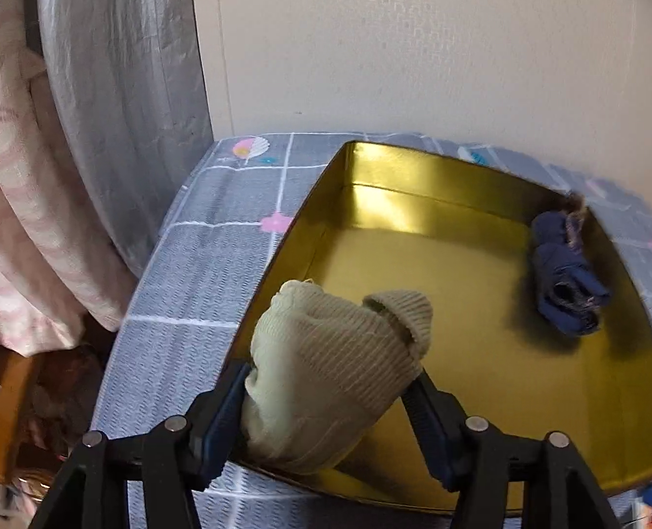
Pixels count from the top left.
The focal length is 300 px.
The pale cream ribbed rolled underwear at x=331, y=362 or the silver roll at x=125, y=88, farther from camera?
The silver roll.
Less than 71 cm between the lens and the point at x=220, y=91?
Yes.
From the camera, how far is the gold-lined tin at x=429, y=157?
Approximately 0.263 m.
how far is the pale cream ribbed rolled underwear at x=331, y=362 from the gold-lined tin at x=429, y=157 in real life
Approximately 0.239 m.
